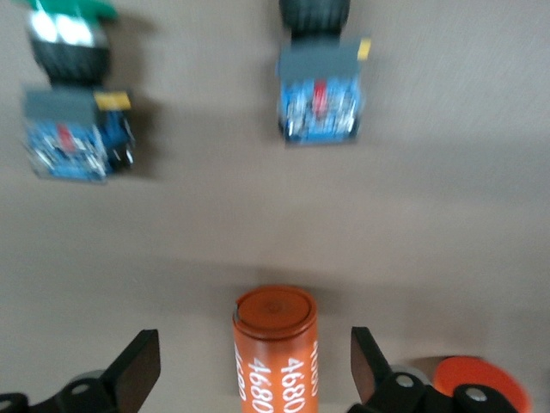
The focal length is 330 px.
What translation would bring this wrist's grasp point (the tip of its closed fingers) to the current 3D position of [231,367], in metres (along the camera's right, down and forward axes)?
(-0.019, 0.039, 0.050)

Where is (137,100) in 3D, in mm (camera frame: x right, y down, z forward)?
(-71, -55, 167)

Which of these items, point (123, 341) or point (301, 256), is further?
point (123, 341)

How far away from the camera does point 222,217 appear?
7.18 inches

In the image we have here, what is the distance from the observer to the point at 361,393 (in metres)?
0.129

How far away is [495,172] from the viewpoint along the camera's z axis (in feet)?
0.551

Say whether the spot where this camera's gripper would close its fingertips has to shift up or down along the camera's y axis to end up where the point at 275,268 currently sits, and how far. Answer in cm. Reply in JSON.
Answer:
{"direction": "up", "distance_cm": 2.9}

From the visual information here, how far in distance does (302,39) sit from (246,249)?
4.31 inches

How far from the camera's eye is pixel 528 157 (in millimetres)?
165

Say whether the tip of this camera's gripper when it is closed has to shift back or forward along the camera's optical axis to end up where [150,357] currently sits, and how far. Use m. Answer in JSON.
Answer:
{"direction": "back", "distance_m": 0.023}

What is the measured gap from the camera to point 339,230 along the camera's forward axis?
0.182 m

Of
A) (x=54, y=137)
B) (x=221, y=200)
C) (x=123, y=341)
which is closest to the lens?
(x=54, y=137)

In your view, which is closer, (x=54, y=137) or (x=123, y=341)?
(x=54, y=137)

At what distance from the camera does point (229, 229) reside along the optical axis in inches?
7.26

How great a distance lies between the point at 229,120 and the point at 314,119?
48 millimetres

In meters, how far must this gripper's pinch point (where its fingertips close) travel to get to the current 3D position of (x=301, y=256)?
0.049

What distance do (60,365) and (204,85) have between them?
8.08 inches

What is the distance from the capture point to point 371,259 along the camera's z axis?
0.611 ft

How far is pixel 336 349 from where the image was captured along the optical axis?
0.206 meters

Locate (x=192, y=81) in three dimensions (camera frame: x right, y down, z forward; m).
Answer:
(-0.042, -0.063, 0.162)

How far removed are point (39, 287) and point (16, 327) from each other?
0.120 feet

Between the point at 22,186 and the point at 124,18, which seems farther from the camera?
the point at 22,186

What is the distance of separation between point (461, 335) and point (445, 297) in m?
0.029

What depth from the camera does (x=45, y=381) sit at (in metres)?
0.225

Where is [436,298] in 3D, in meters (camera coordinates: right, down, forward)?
(0.092, 0.051, 0.192)

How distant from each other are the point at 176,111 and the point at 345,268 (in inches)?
4.86

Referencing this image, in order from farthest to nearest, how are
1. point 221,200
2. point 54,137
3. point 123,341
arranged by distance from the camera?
point 123,341, point 221,200, point 54,137
